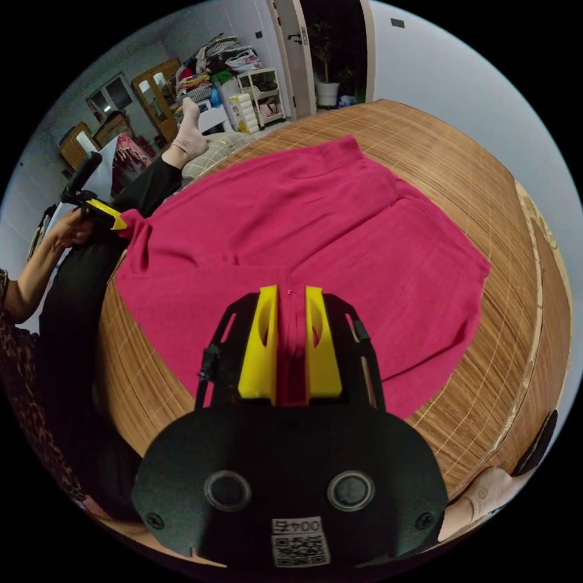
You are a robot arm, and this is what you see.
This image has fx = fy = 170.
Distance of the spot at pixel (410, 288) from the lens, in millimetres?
186 mm.
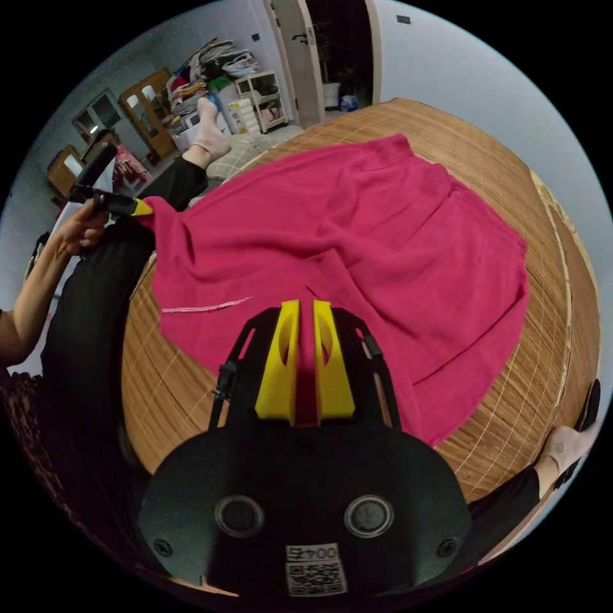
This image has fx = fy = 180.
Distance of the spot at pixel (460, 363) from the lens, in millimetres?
158 mm.
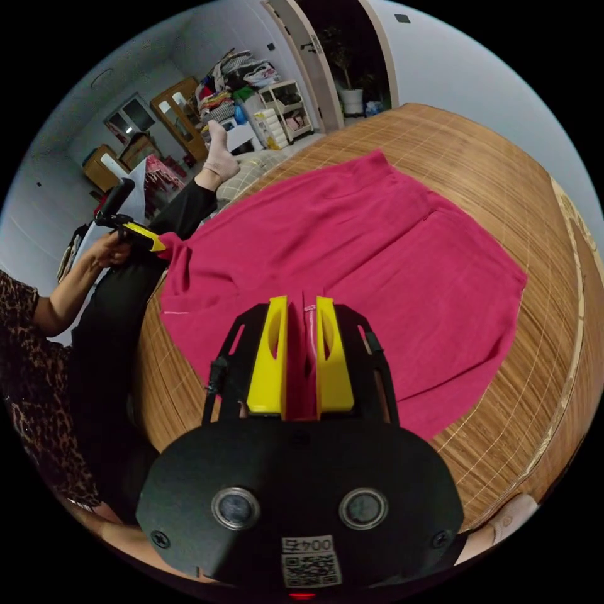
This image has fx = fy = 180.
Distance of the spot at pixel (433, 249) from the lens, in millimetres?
205 mm.
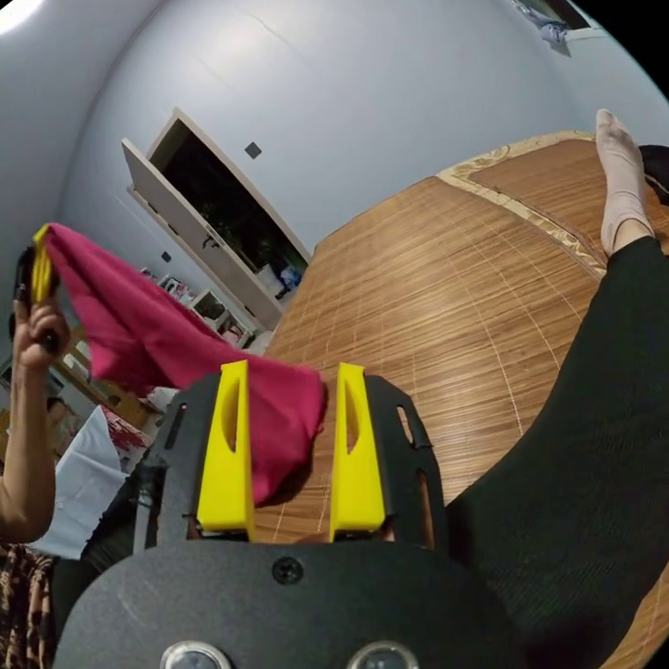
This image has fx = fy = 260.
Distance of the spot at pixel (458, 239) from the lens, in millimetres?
639 mm.
